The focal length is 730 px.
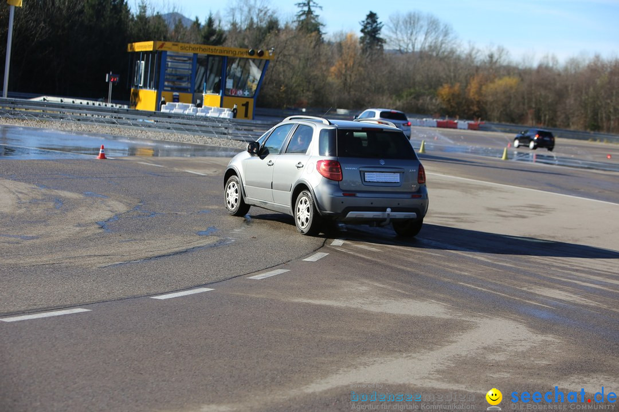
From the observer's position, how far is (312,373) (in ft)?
16.0

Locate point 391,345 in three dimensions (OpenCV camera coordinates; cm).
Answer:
(64, 108, 564)

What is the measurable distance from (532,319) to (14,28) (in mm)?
58109

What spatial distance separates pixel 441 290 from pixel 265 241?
3.13 m

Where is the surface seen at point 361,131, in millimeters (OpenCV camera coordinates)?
(769, -1097, 10664)

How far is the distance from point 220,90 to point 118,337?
115 ft

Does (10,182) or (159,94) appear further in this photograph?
(159,94)

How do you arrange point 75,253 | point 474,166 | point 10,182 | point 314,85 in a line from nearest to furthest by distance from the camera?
point 75,253 → point 10,182 → point 474,166 → point 314,85

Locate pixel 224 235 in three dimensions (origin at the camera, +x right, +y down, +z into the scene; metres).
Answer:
(-1.20, 0.42, 10.30)

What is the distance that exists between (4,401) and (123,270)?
3651 millimetres

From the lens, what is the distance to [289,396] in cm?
443

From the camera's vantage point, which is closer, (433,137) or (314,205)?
(314,205)

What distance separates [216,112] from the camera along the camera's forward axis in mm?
35594

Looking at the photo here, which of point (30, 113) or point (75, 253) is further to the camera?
point (30, 113)

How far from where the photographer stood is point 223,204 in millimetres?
13336

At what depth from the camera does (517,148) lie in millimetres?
50219

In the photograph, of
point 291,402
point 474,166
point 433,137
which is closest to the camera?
point 291,402

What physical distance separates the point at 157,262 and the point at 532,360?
4418 mm

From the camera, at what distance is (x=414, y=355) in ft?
17.7

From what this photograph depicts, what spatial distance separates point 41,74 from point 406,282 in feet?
194

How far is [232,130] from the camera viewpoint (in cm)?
3086

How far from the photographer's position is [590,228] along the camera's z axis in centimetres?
1369

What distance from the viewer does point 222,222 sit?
1138 cm
